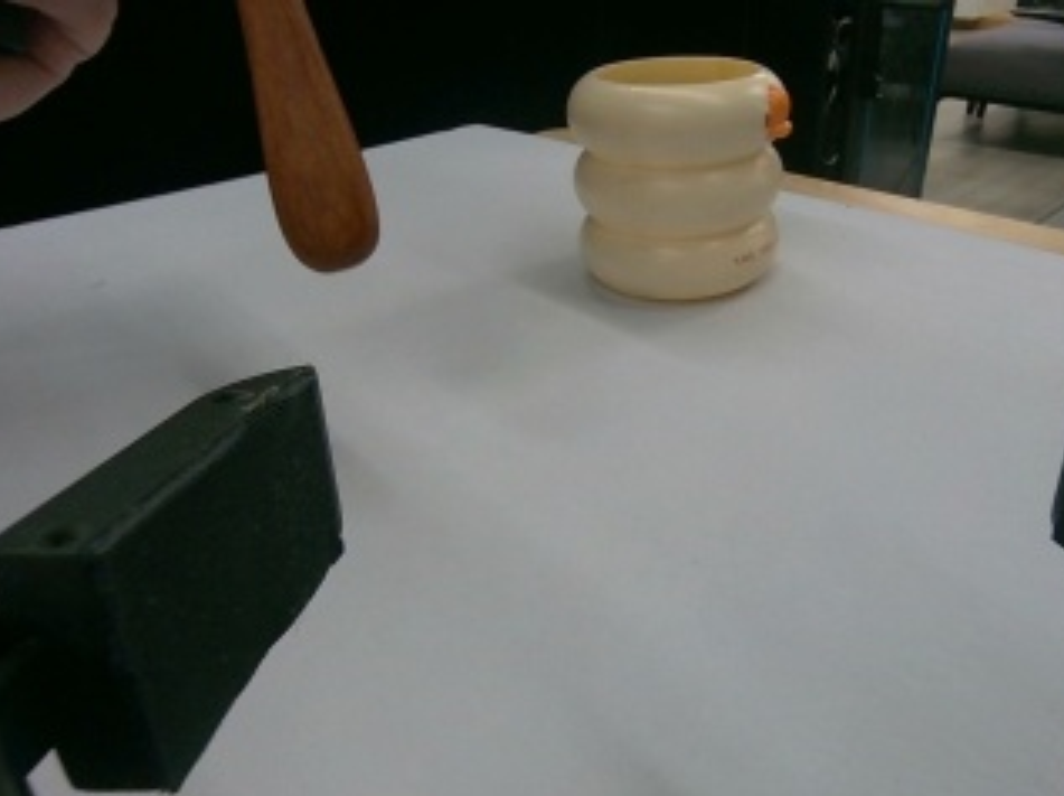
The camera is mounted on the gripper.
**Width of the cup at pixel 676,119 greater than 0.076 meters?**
yep

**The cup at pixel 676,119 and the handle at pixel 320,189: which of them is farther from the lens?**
the cup

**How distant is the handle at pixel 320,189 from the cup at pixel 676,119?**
6.1 inches

